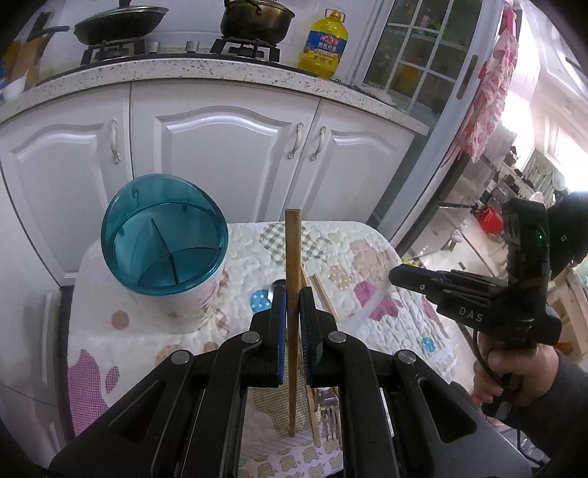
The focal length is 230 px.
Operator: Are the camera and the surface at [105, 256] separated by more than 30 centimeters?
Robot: No.
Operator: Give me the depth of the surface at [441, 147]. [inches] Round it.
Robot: About 25 inches.
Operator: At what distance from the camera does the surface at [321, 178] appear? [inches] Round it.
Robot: About 28 inches.
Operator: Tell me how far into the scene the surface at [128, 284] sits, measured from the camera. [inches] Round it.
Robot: About 6 inches.
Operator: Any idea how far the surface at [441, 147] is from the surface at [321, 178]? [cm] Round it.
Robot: About 48 centimeters.
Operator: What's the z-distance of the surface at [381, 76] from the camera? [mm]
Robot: About 816 millimeters.
